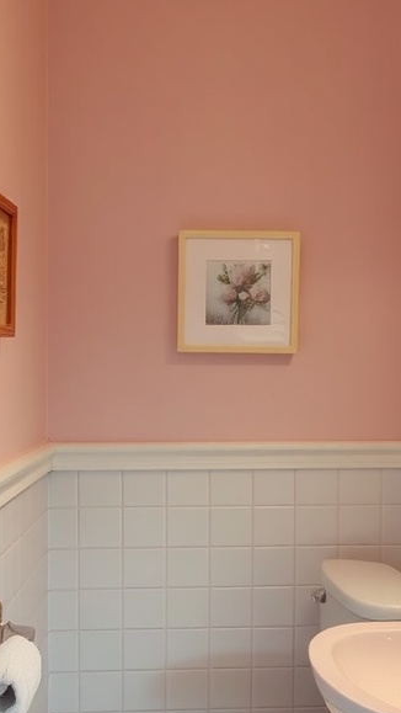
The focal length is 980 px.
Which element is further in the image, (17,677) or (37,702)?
(37,702)

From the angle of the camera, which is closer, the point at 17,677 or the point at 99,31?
the point at 17,677

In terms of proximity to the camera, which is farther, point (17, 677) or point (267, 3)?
point (267, 3)

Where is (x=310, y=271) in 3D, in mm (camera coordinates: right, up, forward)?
(306, 234, 2735)

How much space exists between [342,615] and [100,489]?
2.42 ft

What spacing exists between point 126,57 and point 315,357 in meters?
0.96

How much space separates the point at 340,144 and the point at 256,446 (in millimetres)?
865

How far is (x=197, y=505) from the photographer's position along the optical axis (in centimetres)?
268

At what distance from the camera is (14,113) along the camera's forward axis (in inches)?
89.4

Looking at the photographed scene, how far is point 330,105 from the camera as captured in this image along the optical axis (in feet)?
9.05

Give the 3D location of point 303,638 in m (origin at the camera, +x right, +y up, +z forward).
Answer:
(0.29, -0.79, 2.68)

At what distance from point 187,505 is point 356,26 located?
1.40m

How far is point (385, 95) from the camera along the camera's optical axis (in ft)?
9.06

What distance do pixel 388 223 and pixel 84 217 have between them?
840 millimetres

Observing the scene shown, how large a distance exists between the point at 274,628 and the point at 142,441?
25.3 inches

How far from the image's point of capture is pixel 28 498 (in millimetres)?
2348

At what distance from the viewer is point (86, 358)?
2.71 metres

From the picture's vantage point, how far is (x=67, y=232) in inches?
107

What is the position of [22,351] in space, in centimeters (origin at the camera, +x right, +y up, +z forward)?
(-42, 1, 236)

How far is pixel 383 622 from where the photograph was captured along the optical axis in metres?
2.04

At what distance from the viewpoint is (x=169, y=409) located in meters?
2.71
